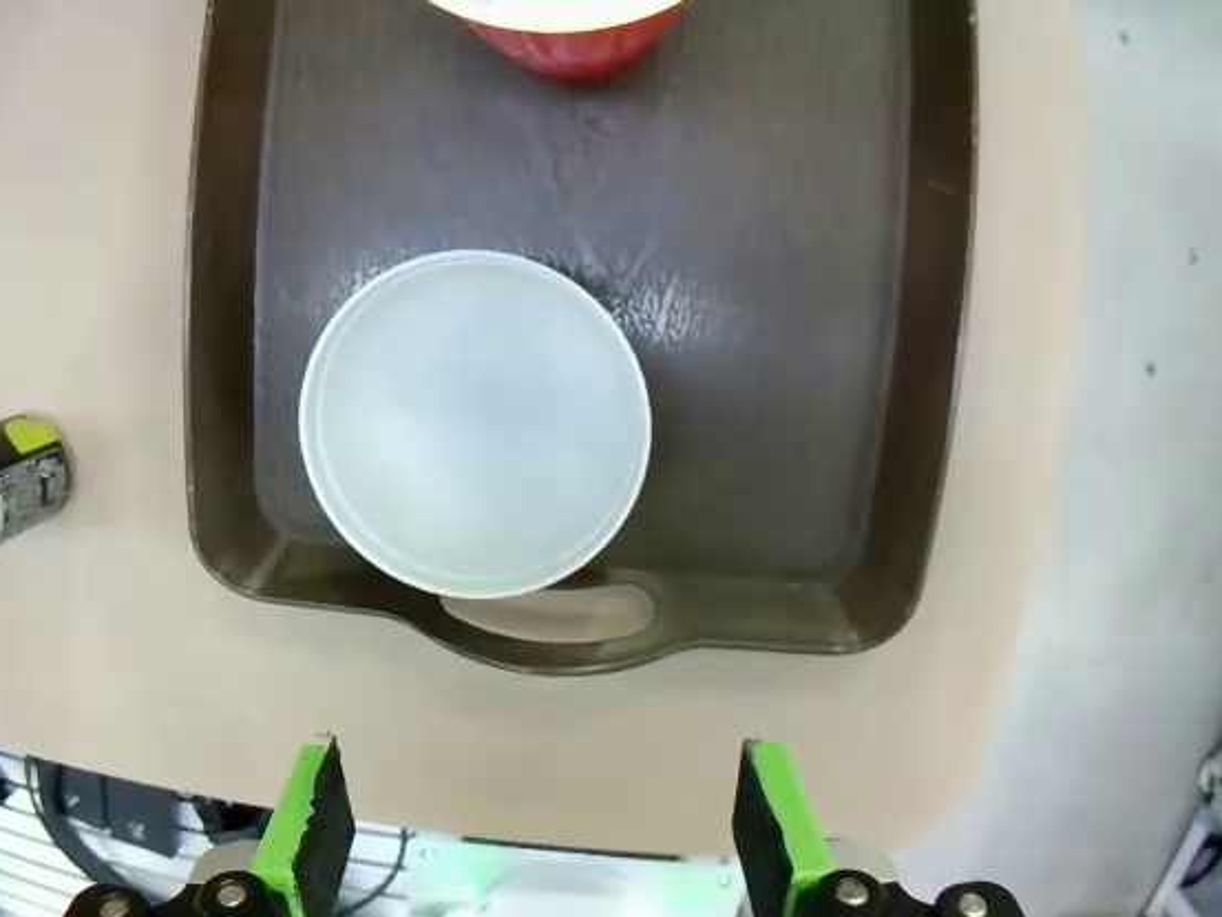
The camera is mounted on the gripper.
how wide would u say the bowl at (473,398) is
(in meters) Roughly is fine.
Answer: ~0.12 meters
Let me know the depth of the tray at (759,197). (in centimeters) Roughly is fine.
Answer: ~27 centimeters
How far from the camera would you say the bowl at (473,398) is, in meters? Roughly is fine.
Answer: ~0.29 meters
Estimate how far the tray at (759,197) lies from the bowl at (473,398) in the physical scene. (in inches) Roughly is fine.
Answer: ~5 inches
